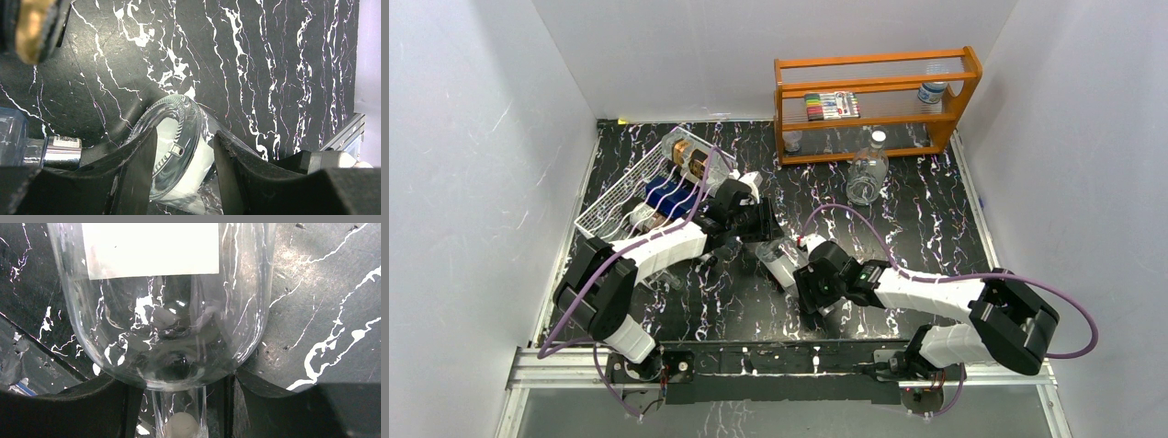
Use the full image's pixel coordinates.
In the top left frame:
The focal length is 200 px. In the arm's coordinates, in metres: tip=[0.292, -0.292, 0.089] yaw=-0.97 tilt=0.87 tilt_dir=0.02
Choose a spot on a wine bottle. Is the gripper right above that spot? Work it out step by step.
Wine bottle: at (180, 148)
Going straight down, the gripper lands at: (154, 118)
Offset right in the image ~ 0.001 m
Offset up in the image ~ -0.015 m
Image right, in the arm's axes = (cos(yaw), sin(yaw)) = (cos(-0.97), sin(-0.97)) = (0.565, -0.825)
Image up, in the arm's axes = (-sin(yaw), cos(yaw)) = (0.825, 0.565)
Move = offset right * image right + offset up * image up = 0.001 * (0.565, -0.825) + (-0.015) * (0.825, 0.565) = (-0.012, -0.009) m
Goal = tip + move = (0.292, -0.292) + (-0.012, -0.009) = (0.280, -0.301) m
Distance to move = sqrt((-0.012)**2 + (-0.009)**2) = 0.015 m
Lined up (within 0.02 m)? 0.015 < 0.02, so yes
